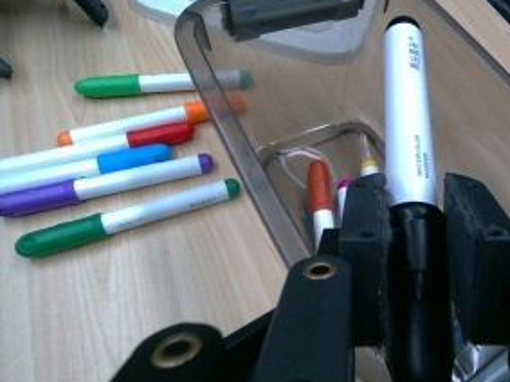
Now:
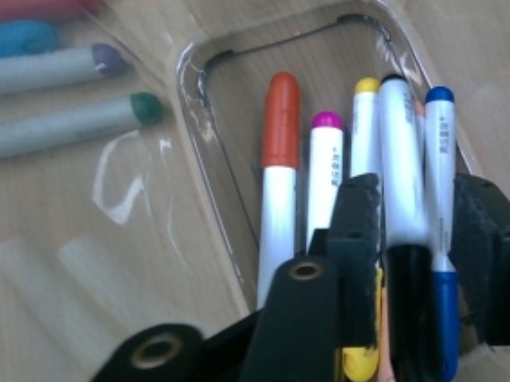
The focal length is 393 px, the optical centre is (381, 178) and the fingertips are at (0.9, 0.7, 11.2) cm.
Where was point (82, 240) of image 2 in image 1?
[192, 273]
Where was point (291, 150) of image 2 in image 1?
[328, 200]
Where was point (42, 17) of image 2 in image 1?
[164, 142]
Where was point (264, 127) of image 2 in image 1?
[308, 190]
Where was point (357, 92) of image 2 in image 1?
[364, 167]
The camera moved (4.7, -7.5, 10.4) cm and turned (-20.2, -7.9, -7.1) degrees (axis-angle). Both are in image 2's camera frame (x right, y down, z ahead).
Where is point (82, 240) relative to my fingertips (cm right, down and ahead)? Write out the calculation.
Same point in image 1: (192, 273)
Lens distortion: small
Corrected for the turn = (192, 273) rotated by (20.2, 7.9, 7.1) degrees = (256, 112)
Parallax in x = 256 − 82 = 174 px
Pixels from centre = 256 − 381 = -125 px
Depth = (focal length × move right − pixels from centre × move ahead) / parallax = (393 × 4.7 − (-125) × 10.4) / 174 = (1847.1 − (-1300)) / 174 = 3147.1 / 174 = 18.1 cm
Right of the camera = (x − centre x) × depth / focal length = (82 − 381) × 18.1 / 393 = -13.8 cm
Down from the camera = (y − centre y) × depth / focal length = (240 − 178) × 18.1 / 393 = 2.9 cm
From the fingertips = (right, down, depth) − fingertips = (-13.8, 2.9, 18.1) − (0.9, 0.7, 11.2) = (-14.7, 2.2, 6.9) cm
Between the fingers? no
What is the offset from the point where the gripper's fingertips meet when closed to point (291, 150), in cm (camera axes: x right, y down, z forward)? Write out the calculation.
Same point in image 1: (328, 200)
Lens distortion: small
Corrected for the turn = (328, 200) rotated by (20.2, 7.9, 7.1) degrees = (388, 55)
Parallax in x = 388 − 291 = 97 px
Pixels from centre = 388 − 381 = 7 px
Depth = (focal length × move right − pixels from centre × move ahead) / parallax = (393 × 4.7 − 7 × 10.4) / 97 = (1847.1 − 72.8) / 97 = 1774.3 / 97 = 18.3 cm
Right of the camera = (x − centre x) × depth / focal length = (291 − 381) × 18.3 / 393 = -4.2 cm
Down from the camera = (y − centre y) × depth / focal length = (150 − 178) × 18.3 / 393 = -1.3 cm
From the fingertips = (right, down, depth) − fingertips = (-4.2, -1.3, 18.3) − (0.9, 0.7, 11.2) = (-5.1, -2.0, 7.1) cm
Between the fingers? no
